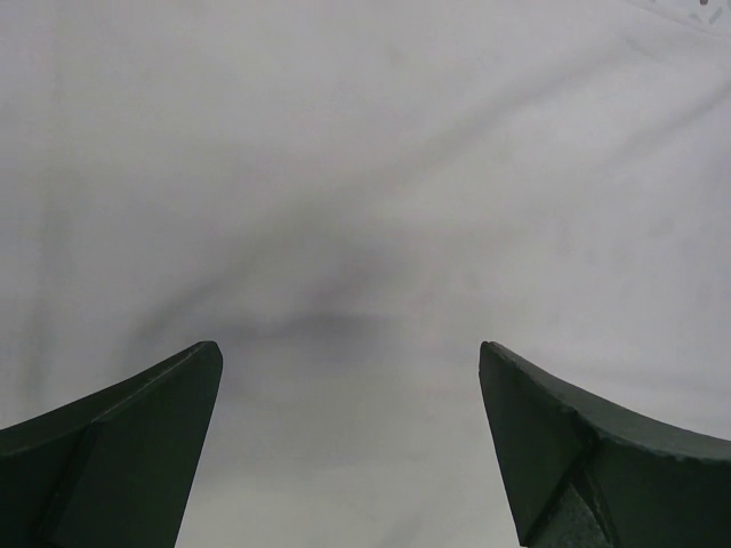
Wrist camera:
Operator: Is the surface at <411, 129> nearer the camera than the surface at <86, 56>, or is it the reverse?
Robot: the surface at <86, 56>
Operator: Could you figure out which of the surface at <432, 268> and the surface at <677, 133> is farther away?
Robot: the surface at <677, 133>
Operator: Between the surface at <86, 56> and the surface at <411, 129>, how far is it?
Robot: 123 mm
